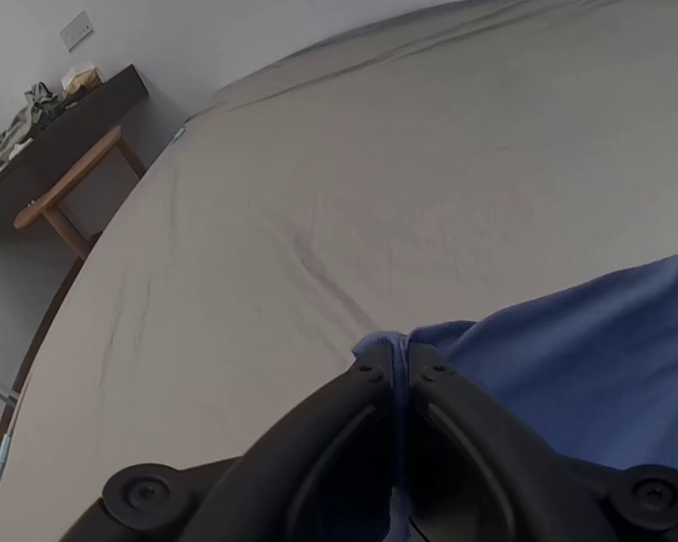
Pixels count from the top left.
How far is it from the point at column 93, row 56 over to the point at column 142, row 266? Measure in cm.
116.2 centimeters
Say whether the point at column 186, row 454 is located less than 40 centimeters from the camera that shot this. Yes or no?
Yes
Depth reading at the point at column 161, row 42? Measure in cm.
101.3 centimeters
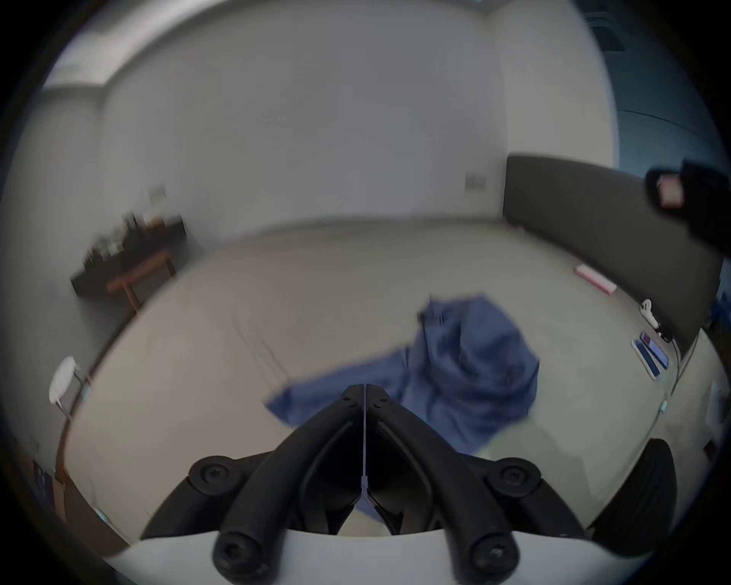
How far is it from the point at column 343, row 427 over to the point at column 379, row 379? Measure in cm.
27.5 centimeters
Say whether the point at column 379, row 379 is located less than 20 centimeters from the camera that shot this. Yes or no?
No
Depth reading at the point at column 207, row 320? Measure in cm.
49.7 centimeters
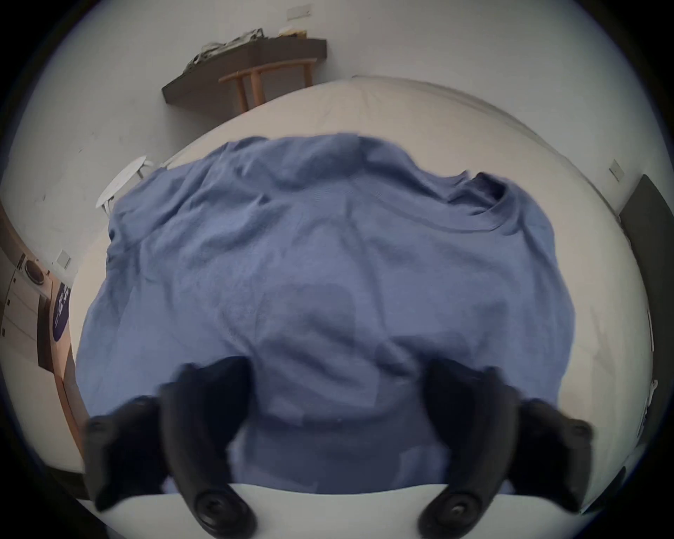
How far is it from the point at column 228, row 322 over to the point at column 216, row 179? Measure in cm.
16.9 centimeters
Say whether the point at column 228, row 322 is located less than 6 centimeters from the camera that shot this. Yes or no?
No
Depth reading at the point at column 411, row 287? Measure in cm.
14.6 centimeters
